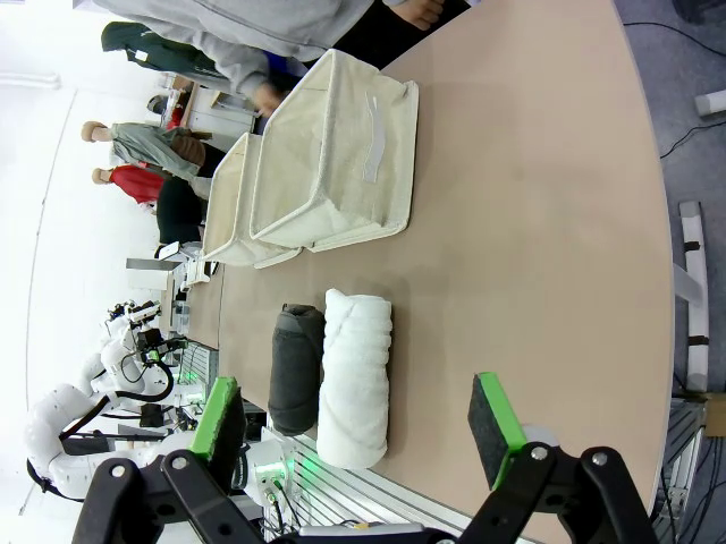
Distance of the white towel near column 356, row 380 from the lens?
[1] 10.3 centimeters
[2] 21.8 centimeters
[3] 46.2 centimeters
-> 3
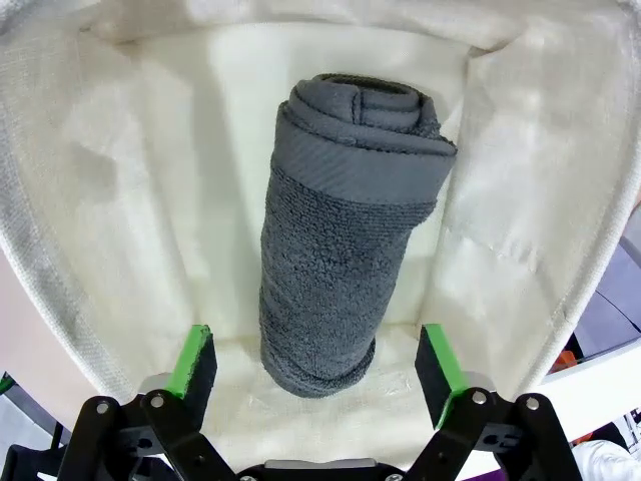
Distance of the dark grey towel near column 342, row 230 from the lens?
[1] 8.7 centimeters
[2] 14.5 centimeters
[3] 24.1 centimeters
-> 2
